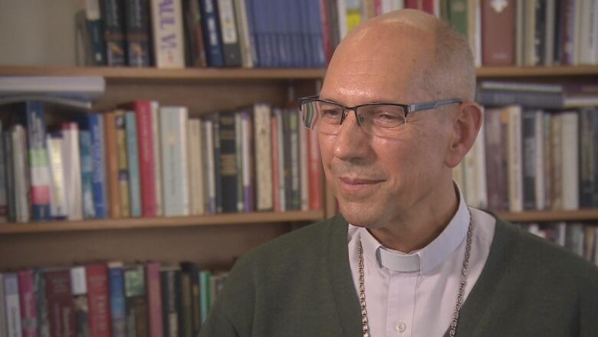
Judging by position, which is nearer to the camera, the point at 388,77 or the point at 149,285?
the point at 388,77

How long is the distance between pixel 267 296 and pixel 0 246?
4.00ft

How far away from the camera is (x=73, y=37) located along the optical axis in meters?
2.13

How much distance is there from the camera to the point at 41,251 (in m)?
2.14

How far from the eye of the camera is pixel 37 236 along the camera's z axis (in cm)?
213

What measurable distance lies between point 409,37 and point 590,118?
52.8 inches

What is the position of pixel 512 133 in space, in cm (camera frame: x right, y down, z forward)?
(66, -11, 217)

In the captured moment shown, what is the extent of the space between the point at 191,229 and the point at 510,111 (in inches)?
42.7

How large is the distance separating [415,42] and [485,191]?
1.19 metres

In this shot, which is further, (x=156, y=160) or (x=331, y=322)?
(x=156, y=160)

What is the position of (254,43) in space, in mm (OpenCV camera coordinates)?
(-129, -359, 2000)

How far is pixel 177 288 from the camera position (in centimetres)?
204

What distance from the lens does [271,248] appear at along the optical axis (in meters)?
1.29

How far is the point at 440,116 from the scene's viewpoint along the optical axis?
1.09 m

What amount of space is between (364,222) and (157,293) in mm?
1120

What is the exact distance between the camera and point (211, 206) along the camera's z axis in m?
2.04

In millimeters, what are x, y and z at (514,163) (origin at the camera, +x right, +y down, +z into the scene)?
(673, -17, 2168)

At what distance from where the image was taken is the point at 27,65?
77.7 inches

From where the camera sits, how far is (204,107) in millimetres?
2258

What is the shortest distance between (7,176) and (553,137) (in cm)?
162

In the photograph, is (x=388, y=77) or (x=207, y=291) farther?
(x=207, y=291)
